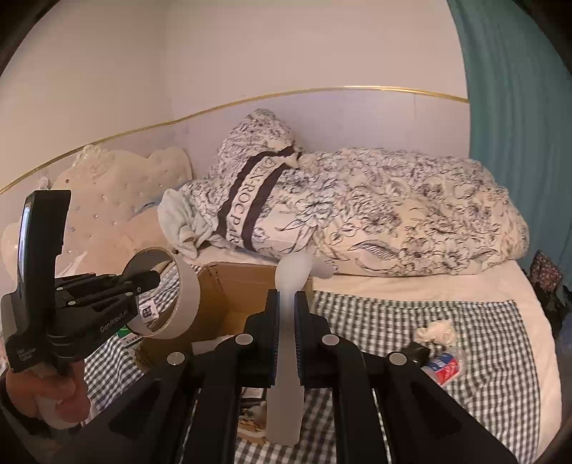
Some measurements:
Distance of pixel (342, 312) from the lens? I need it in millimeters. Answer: Depth: 466 mm.
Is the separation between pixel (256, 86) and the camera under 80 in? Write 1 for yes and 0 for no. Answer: 1
